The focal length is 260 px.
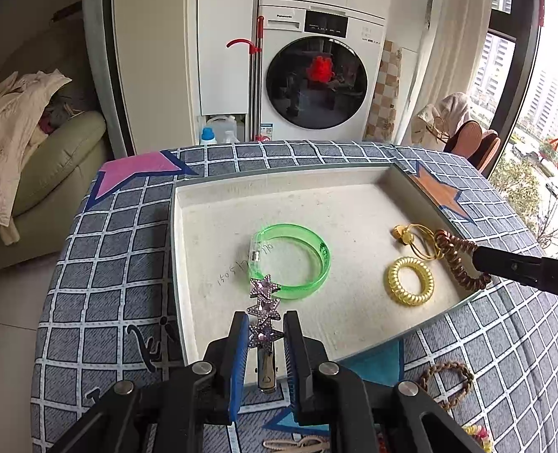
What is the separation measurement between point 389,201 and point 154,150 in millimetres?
943

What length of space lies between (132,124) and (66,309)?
2.933 ft

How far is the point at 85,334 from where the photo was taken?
0.542ft

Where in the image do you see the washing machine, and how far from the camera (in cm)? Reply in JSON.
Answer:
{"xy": [318, 72], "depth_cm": 104.3}

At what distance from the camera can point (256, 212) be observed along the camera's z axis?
0.28m

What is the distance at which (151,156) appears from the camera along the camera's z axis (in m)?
0.36

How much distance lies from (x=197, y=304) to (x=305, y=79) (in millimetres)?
1165

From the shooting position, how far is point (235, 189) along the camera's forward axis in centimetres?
28.7

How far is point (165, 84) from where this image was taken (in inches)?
29.81

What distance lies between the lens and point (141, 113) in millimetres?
813

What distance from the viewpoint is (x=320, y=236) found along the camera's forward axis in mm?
263

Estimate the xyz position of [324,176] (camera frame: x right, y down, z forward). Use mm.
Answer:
(57, -63, 317)

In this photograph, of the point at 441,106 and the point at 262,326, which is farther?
the point at 441,106

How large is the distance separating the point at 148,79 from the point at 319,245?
0.89m

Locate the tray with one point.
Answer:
(180,260)

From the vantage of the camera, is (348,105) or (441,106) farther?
(348,105)

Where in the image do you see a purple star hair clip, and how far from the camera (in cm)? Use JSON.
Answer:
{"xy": [264, 314], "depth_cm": 12.3}

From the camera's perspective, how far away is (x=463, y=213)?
33.4cm

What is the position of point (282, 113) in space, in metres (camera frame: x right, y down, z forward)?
(0.021, -0.556, 1.181)

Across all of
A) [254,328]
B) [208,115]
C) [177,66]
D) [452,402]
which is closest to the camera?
[254,328]
